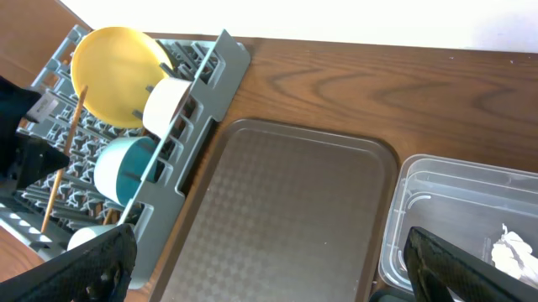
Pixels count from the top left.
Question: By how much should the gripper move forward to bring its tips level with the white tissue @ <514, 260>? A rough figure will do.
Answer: about 0.14 m

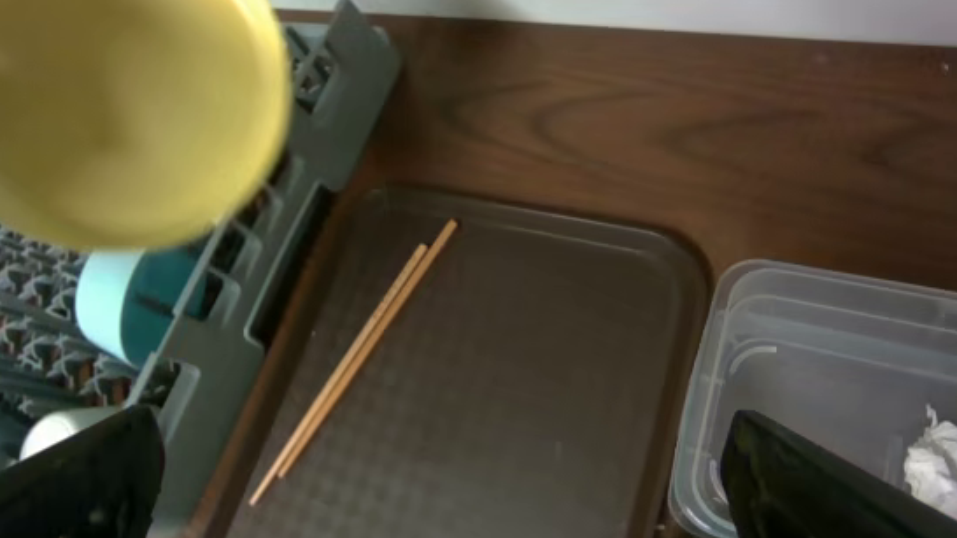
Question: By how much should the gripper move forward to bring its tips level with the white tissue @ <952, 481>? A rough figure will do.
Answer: about 0.14 m

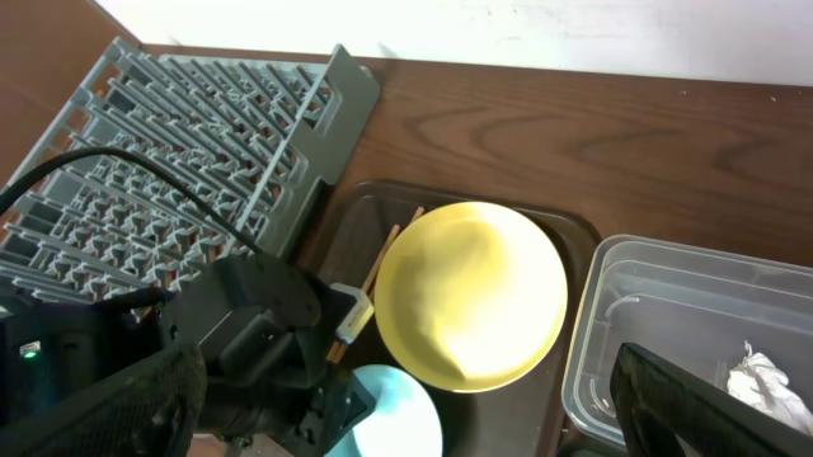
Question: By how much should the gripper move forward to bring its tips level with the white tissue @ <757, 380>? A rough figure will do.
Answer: about 0.15 m

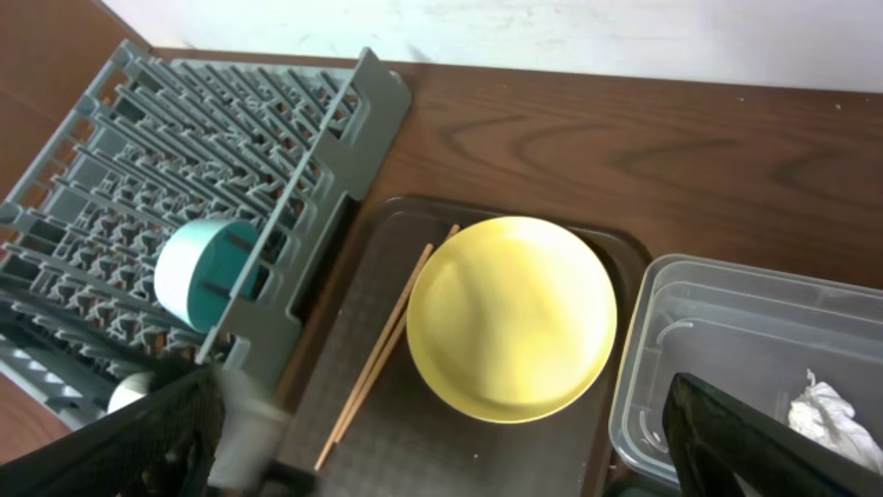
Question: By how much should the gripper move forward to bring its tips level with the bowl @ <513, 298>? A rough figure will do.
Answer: about 0.29 m

